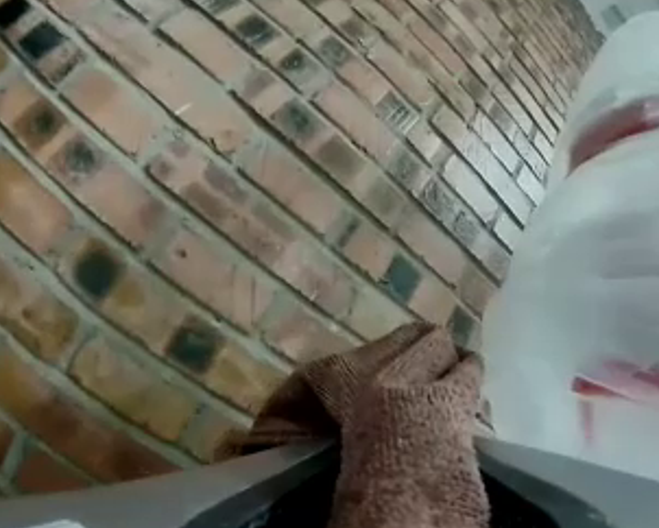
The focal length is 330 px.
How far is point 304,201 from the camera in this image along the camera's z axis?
344 mm

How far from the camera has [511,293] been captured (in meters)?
0.189

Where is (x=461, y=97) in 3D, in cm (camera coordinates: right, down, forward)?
(19.9, -26.7, 46.1)

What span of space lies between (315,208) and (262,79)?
0.158 meters

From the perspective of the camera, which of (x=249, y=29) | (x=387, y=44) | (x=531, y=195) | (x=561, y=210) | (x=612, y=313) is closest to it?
(x=612, y=313)

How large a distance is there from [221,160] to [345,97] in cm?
17.1

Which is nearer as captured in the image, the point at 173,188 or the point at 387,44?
the point at 173,188

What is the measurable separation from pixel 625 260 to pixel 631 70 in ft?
0.723

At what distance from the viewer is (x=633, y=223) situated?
4.79 inches

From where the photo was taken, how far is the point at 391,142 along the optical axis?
15.61 inches

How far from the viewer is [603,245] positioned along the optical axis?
13.5 centimetres

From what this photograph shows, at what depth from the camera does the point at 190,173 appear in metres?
0.307

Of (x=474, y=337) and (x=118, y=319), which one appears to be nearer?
(x=118, y=319)

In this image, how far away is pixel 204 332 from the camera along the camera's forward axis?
29.1 cm

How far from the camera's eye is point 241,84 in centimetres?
33.7

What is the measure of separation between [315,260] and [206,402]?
168 millimetres

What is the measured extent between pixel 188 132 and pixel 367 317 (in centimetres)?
26.1

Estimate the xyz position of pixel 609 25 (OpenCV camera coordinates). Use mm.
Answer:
(1241, -1159, 996)

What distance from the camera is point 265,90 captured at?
345mm

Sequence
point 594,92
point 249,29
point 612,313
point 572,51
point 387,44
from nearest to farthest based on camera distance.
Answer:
point 612,313 < point 594,92 < point 249,29 < point 387,44 < point 572,51

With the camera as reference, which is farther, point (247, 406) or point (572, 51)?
point (572, 51)

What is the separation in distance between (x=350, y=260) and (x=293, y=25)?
30.5 cm

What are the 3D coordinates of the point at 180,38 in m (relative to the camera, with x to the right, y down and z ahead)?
(-0.171, -0.242, 0.317)
